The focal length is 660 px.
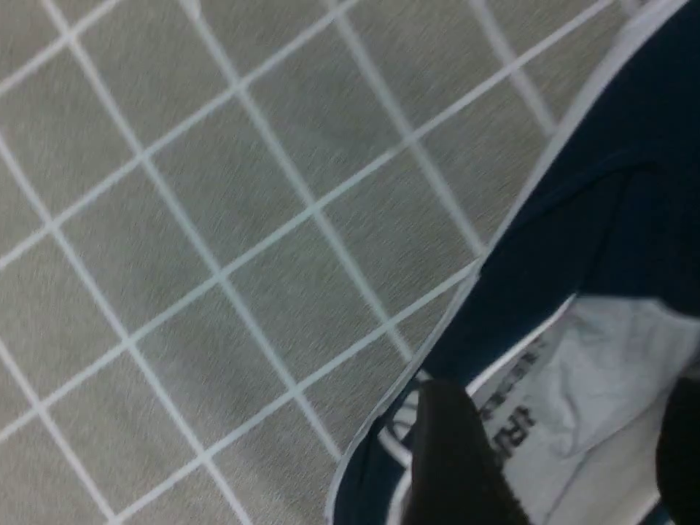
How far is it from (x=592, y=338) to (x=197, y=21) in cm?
16.5

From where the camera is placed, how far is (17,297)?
0.231 meters

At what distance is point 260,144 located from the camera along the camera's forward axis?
22.8 cm

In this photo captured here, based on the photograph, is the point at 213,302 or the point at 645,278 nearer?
the point at 645,278

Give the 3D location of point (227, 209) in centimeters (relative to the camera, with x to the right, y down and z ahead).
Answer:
(-4.3, -1.9, 22.9)

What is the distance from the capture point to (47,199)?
0.750ft

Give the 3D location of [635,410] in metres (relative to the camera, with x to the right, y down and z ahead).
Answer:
(0.084, 0.044, 0.201)

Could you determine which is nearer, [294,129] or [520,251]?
[520,251]

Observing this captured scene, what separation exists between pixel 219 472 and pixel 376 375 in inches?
2.63

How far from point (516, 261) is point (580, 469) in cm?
7.3

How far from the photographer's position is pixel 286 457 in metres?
0.234

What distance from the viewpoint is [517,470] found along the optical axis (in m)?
0.212

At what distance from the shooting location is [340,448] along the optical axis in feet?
0.768

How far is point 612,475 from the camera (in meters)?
0.192

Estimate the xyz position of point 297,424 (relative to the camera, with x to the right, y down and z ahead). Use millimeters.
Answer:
(-19, 58, 234)

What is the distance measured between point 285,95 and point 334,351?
9.1 cm

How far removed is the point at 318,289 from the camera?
231 millimetres

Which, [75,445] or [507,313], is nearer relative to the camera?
[507,313]

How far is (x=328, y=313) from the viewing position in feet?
0.761

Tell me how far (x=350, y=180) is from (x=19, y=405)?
5.68 inches
